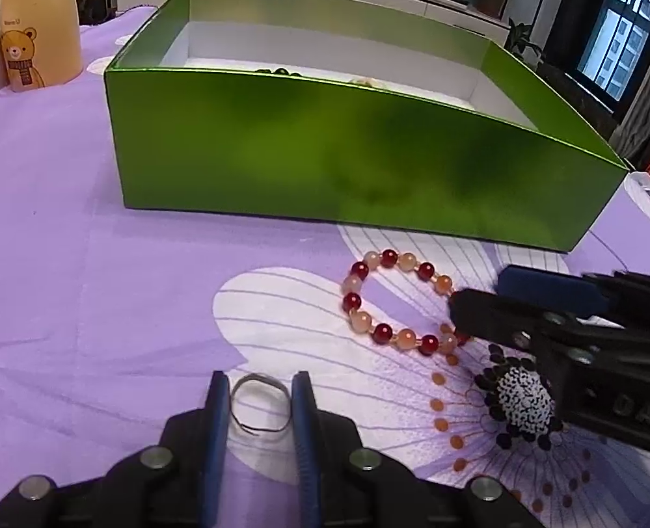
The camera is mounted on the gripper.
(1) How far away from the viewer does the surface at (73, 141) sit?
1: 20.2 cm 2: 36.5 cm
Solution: 1
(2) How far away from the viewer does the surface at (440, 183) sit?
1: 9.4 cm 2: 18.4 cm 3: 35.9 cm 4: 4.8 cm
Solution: 2
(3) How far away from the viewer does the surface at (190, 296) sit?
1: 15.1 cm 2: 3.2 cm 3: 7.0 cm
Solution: 1
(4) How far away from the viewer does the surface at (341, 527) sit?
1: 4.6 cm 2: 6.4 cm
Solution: 2
